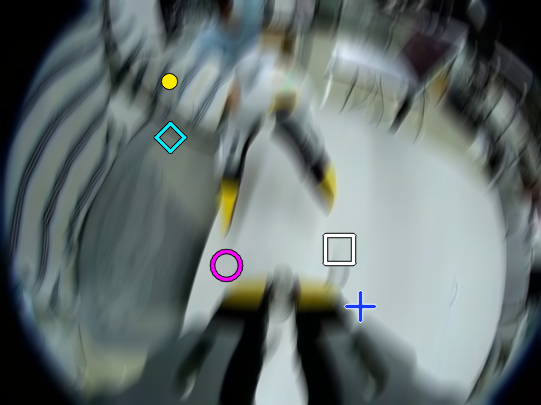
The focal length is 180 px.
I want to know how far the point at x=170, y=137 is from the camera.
That's 23.5cm.
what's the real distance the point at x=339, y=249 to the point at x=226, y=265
It comes to 18.9cm.
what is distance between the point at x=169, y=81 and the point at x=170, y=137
Around 9.2cm, point to point.
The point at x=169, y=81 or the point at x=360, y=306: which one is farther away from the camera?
The point at x=360, y=306 sits farther back.
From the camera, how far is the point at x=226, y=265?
That's 26.9cm.
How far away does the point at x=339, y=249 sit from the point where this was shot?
About 28.5cm from the camera.
